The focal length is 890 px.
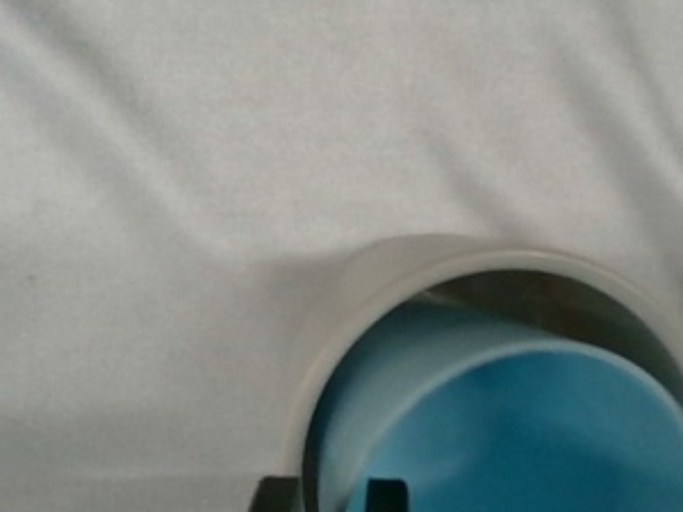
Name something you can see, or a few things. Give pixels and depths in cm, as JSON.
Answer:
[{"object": "blue cup", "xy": [529, 485], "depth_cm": 22.3}, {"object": "white mug", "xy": [426, 262], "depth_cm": 24.7}]

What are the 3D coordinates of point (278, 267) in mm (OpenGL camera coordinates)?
(-18, -3, -263)

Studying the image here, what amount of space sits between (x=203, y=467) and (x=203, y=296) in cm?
5.1

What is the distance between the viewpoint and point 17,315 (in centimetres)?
25.9

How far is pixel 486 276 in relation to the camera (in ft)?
0.85

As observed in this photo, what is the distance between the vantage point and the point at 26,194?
25.5cm

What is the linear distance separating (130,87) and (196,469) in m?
0.11

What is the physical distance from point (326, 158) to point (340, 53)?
3.1cm

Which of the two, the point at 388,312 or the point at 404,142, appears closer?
the point at 388,312

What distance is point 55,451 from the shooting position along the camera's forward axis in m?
0.26

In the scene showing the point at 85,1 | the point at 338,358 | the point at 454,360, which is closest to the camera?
the point at 454,360

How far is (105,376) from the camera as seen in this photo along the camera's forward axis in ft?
0.86

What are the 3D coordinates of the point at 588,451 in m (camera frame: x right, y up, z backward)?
(0.060, -0.047, -0.212)

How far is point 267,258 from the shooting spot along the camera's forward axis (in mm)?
262

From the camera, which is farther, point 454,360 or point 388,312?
point 388,312

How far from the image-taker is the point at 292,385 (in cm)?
25.8

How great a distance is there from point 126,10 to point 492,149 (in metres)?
0.11

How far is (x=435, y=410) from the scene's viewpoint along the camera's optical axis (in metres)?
0.25
